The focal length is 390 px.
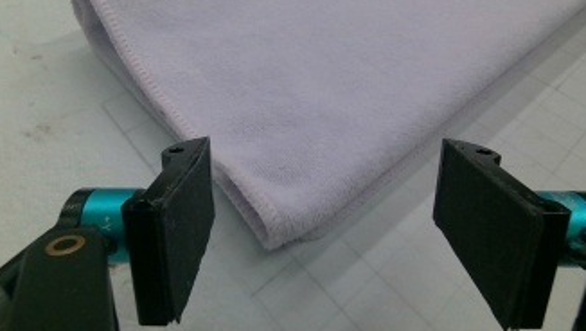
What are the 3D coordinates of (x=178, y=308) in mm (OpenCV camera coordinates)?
(-22, 27, 76)

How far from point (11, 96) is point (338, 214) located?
6.52 inches

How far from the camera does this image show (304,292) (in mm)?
141

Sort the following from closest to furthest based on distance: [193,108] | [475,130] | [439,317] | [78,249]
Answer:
[78,249], [439,317], [193,108], [475,130]

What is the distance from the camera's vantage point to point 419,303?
0.141 metres

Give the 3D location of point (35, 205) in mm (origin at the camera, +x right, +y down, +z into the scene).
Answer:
(-101, 16, 152)

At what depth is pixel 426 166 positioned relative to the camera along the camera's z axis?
7.01 inches

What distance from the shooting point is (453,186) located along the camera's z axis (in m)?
0.096

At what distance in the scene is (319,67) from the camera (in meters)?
0.191

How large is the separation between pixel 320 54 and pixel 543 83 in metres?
0.130

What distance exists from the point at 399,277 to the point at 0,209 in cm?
15.5

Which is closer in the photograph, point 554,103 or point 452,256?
point 452,256

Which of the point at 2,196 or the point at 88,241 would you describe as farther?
the point at 2,196

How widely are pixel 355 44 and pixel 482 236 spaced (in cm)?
14.5

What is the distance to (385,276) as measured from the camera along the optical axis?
0.146m

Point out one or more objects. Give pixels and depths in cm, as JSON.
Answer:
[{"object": "towel", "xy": [374, 49], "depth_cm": 20.3}]

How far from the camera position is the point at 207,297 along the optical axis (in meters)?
0.137

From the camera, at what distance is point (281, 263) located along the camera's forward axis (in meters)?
0.146
